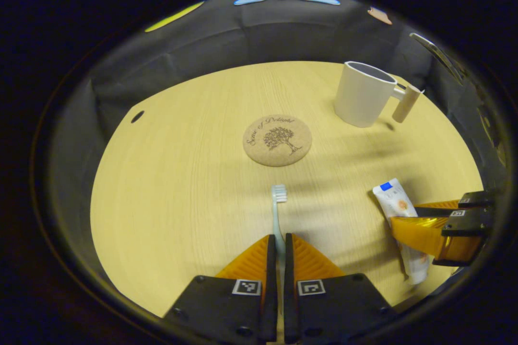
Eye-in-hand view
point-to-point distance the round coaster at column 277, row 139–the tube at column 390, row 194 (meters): 0.161
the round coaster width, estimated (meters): 0.091
